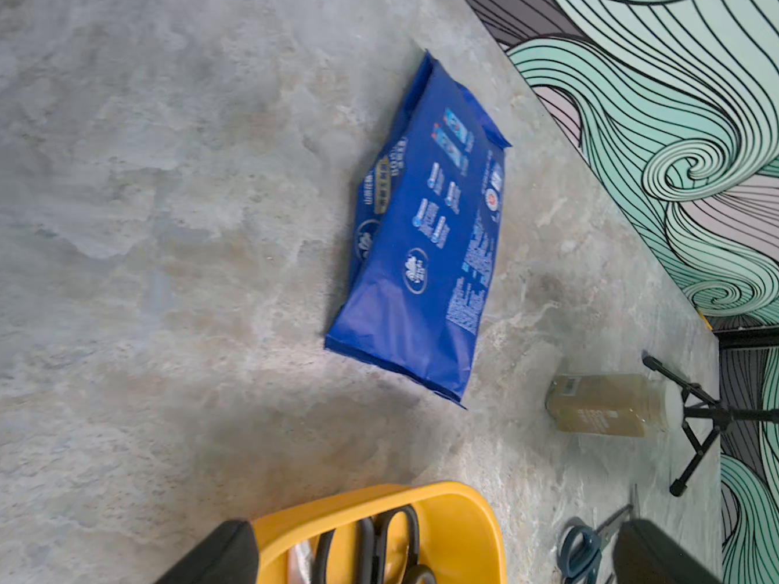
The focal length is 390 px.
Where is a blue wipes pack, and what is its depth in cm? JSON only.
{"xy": [429, 191], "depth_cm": 25.6}
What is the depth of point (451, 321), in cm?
27.5
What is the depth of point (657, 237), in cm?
65.4
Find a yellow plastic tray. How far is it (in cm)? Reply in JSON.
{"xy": [460, 533], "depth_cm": 23.8}
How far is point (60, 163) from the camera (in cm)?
16.8
